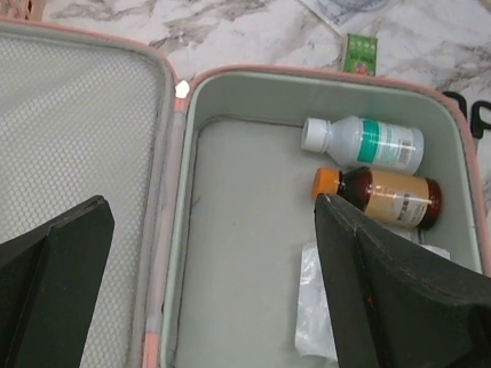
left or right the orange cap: right
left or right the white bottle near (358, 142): right
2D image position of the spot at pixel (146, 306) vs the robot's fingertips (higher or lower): lower
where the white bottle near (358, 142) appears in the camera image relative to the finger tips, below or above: above
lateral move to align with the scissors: right: 26 centimetres
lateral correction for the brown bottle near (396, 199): right: 14 centimetres
